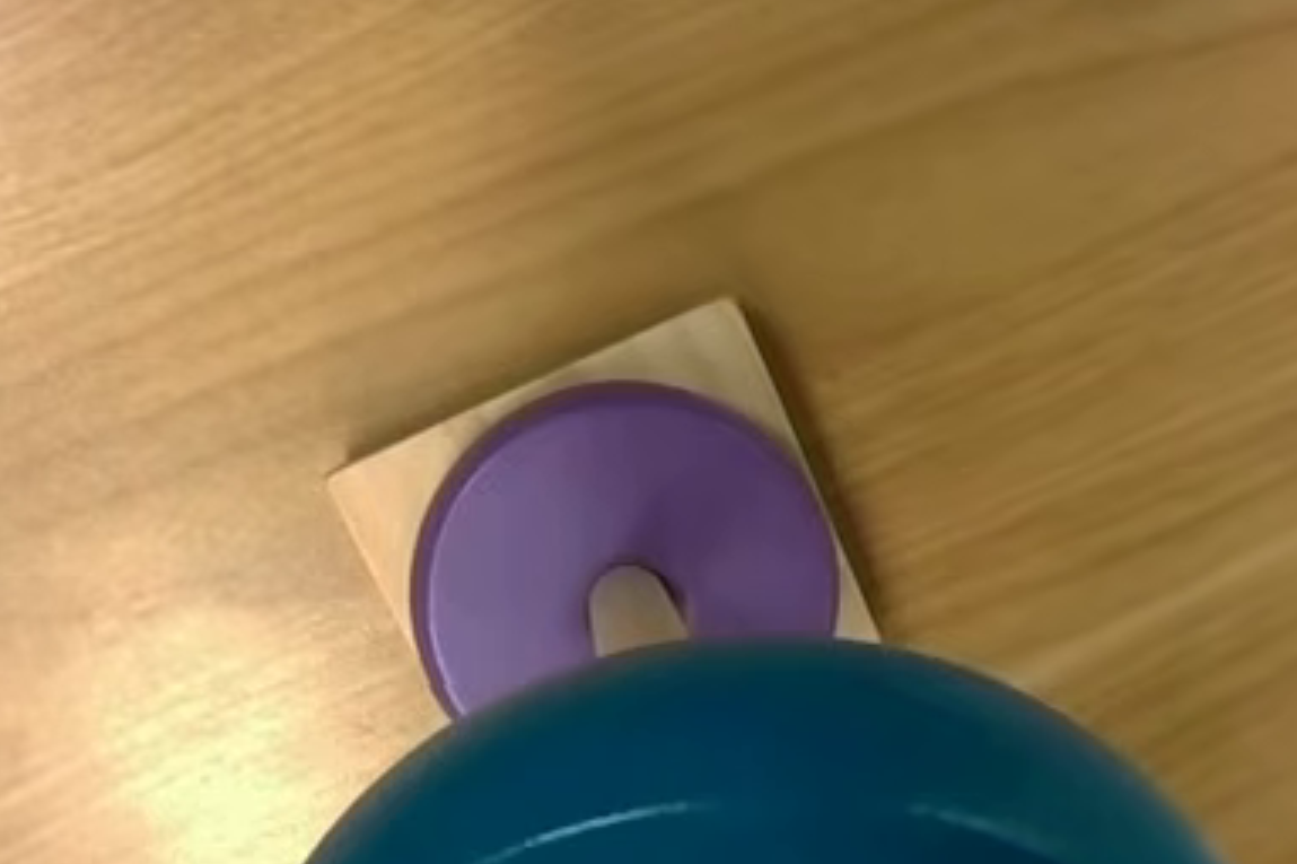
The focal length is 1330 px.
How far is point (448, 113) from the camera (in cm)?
25.0
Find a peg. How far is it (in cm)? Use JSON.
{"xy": [638, 608], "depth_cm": 21.1}
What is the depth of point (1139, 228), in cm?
27.7
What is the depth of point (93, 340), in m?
0.248
